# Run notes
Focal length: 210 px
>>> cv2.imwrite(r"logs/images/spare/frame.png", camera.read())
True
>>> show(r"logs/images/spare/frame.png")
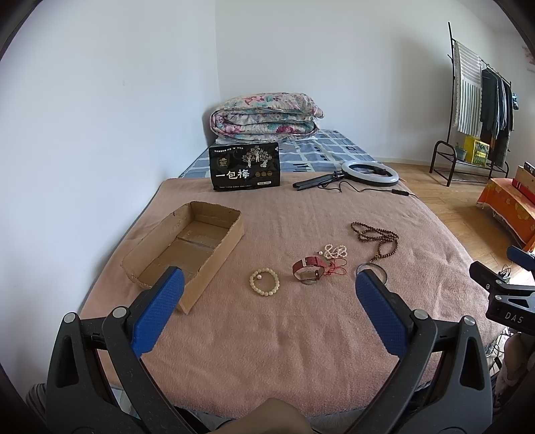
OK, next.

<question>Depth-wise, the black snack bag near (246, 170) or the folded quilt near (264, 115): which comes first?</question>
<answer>The black snack bag.</answer>
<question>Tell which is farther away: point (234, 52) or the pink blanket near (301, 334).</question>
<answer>Point (234, 52).</answer>
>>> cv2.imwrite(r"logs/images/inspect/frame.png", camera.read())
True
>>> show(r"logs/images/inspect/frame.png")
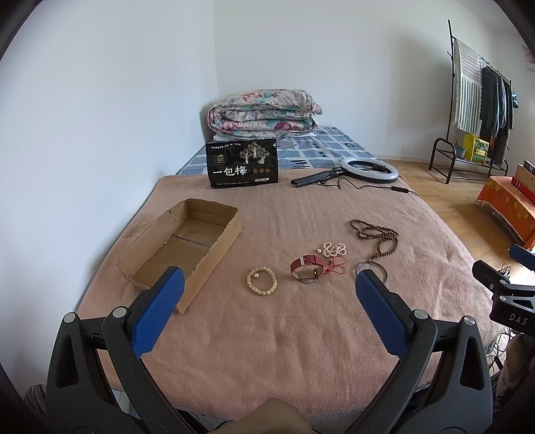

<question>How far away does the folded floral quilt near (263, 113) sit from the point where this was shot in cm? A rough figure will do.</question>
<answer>Approximately 121cm.</answer>
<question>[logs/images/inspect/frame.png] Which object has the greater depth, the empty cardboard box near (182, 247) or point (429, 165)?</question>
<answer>Point (429, 165).</answer>
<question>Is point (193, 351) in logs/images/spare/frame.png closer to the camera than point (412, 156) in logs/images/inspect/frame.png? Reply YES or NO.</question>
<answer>YES.</answer>
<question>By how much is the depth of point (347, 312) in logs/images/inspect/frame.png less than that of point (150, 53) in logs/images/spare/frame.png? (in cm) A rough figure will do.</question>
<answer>23cm.</answer>
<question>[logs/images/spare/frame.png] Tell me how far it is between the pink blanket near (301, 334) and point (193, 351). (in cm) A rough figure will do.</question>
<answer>Approximately 18cm.</answer>
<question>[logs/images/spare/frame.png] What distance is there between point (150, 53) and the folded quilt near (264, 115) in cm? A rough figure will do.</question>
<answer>Approximately 82cm.</answer>
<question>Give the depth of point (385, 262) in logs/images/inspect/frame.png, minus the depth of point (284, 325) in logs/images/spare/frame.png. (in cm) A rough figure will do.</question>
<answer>8cm.</answer>
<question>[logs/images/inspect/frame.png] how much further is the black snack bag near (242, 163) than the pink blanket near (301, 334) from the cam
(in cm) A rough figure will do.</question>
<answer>Approximately 38cm.</answer>
